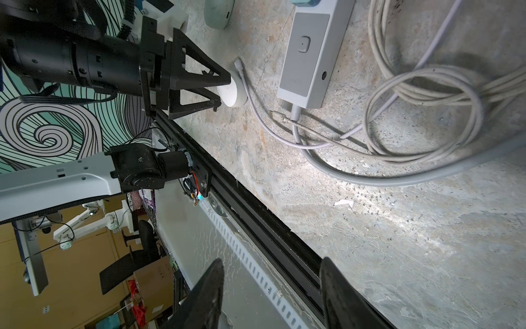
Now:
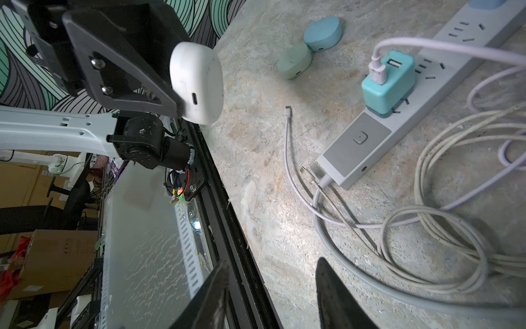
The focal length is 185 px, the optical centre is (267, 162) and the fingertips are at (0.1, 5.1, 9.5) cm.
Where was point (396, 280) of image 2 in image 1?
[397, 167]
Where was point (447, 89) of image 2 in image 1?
out of view
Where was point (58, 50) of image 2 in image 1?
out of view
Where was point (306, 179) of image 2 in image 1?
[280, 121]
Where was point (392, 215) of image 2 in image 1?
[367, 106]
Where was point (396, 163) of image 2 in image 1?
[355, 48]
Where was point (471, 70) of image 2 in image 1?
out of view
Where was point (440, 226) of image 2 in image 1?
[419, 89]
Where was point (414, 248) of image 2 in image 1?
[404, 127]
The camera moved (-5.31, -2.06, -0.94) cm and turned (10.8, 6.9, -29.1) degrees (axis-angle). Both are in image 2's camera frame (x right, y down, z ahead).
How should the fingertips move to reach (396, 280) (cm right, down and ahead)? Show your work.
Match in image 1: (397, 167)
Lens distortion: small
Corrected for the turn = (397, 167) rotated by (-10.8, -6.9, 29.1) degrees = (346, 256)
Shift in x = 346 - 396 = -50 px
Pixels from centre = 346 - 267 = 79 px
Depth = (focal length * move right - pixels from centre * move ahead) / shift = (185 * (-5.31) - 79 * (-0.94)) / (-50) = (-982.35 - (-74.26)) / (-50) = -908.09 / (-50) = 18.2 cm
Right of the camera ≈ 12.7 cm
Down from the camera ≈ 10.8 cm
From the fingertips = (right, down, depth) - fingertips = (12.7, 10.8, 18.2) - (0.1, 5.1, 9.5) = (12.6, 5.7, 8.7) cm
Is that point where the fingertips would close? no
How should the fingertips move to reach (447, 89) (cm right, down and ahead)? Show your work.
Match in image 1: out of view, so can't triangulate
Depth ≈ 18.7 cm
Right of the camera ≈ 18.2 cm
Down from the camera ≈ -7.0 cm
From the fingertips = (right, down, depth) - fingertips = (18.2, -7.0, 18.7) - (0.1, 5.1, 9.5) = (18.1, -12.1, 9.2) cm
Is that point where the fingertips would close? no
